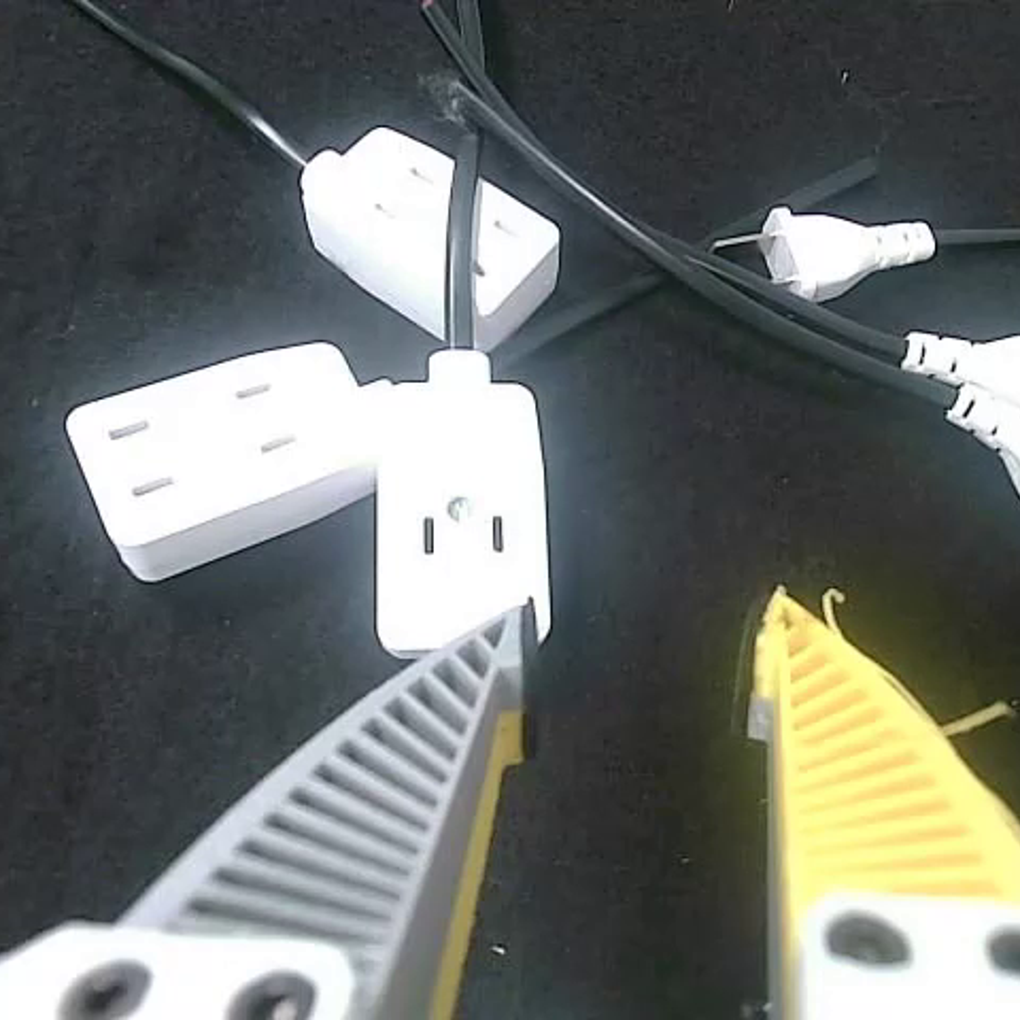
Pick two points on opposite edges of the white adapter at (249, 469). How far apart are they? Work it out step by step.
Real size ≈ 3.3 cm
Endpoints: (212, 366), (274, 536)
Apparent size = √((274 − 212)² + (536 − 366)²) = 181 px
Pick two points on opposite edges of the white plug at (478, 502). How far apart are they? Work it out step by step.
Real size ≈ 2.9 cm
Endpoints: (377, 502), (545, 502)
Apparent size = 545 − 377 = 168 px
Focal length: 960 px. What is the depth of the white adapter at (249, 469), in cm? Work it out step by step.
Distance = focal length × real size ÷ apparent size = 960 × 3.3 ÷ 181 = 17.5 cm
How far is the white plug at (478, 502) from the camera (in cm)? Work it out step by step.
Distance = focal length × real size ÷ apparent size = 960 × 2.9 ÷ 168 = 16.6 cm
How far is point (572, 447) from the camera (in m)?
0.201
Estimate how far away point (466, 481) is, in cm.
17.0
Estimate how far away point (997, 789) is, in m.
0.183
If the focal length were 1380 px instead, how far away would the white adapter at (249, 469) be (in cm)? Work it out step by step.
Distance = focal length × real size ÷ apparent size = 1380 × 3.3 ÷ 181 = 25.2 cm
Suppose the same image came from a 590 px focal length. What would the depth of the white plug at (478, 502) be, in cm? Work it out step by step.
Distance = focal length × real size ÷ apparent size = 590 × 2.9 ÷ 168 = 10.2 cm
